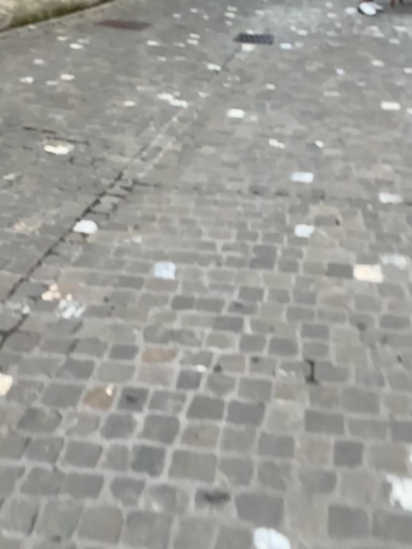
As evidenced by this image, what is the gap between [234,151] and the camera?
389 centimetres

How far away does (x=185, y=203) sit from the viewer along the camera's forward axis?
10.7 ft

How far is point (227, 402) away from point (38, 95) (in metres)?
3.10

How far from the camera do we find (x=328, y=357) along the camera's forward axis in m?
2.25

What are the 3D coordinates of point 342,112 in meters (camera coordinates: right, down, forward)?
(0.87, -1.03, 4.63)

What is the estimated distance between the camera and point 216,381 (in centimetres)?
213

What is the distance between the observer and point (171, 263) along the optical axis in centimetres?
277

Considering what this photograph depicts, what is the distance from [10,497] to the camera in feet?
5.73

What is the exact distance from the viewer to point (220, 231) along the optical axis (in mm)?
3021

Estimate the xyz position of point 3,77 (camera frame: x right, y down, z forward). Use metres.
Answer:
(-1.32, -1.29, 4.77)

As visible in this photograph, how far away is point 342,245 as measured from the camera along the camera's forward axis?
9.63 ft

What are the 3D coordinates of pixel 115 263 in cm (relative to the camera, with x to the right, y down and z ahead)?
(-33, -4, 275)

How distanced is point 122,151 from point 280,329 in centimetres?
177

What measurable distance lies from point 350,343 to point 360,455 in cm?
50

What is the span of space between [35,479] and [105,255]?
1.14 meters

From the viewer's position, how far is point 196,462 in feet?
6.07

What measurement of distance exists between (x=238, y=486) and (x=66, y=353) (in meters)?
0.72
